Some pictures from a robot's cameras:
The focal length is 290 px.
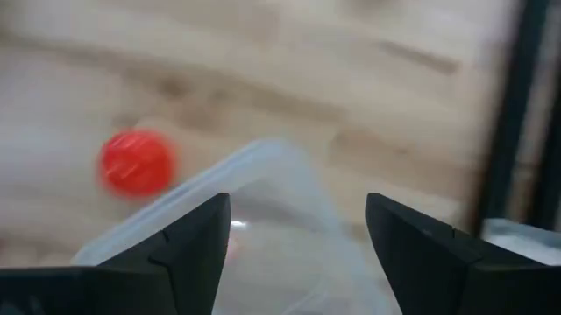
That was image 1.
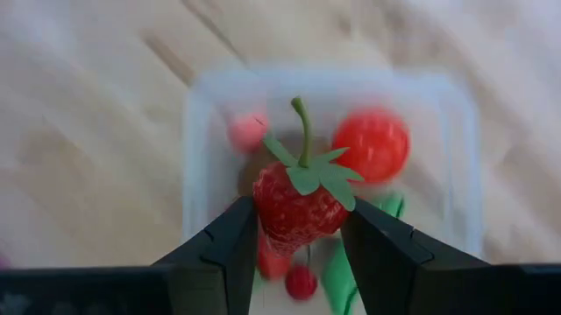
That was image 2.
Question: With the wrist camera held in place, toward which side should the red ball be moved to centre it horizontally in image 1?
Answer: right

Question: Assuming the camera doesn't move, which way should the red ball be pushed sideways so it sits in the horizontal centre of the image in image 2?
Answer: left

